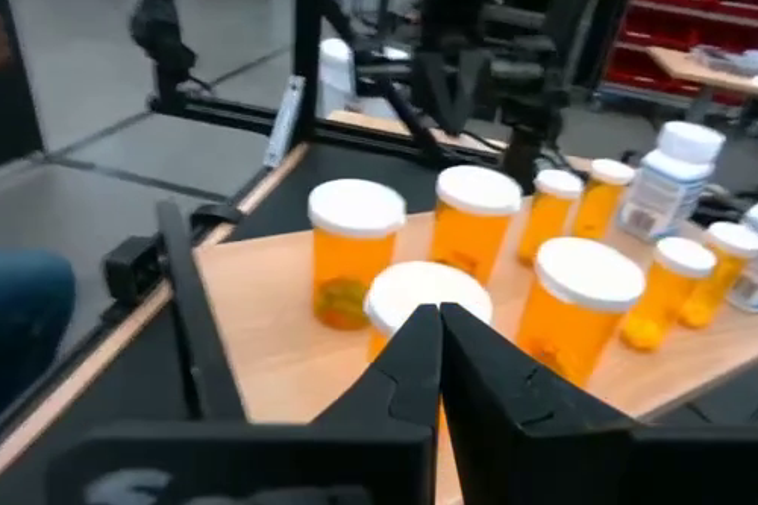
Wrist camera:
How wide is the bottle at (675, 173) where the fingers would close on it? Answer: 4.8 centimetres
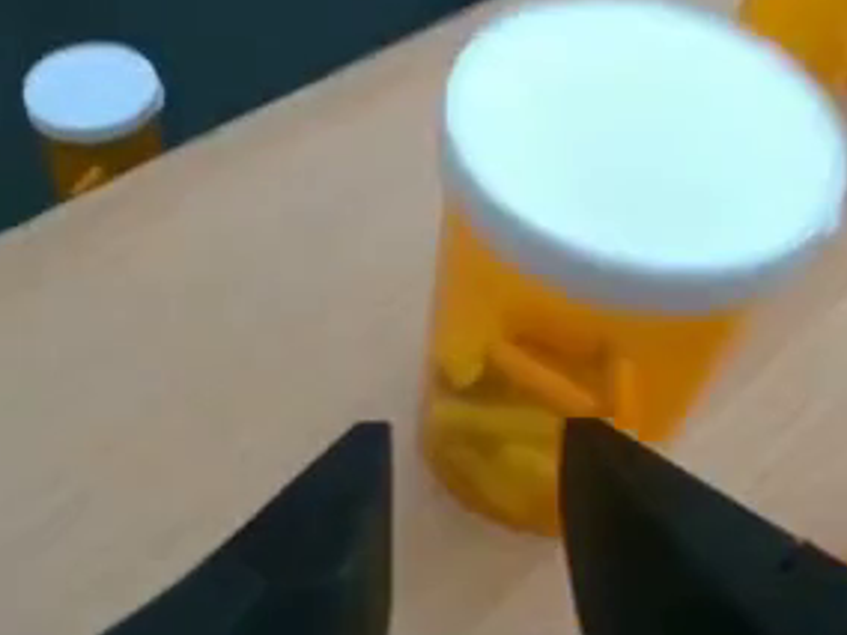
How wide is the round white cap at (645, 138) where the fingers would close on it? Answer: 4.4 centimetres
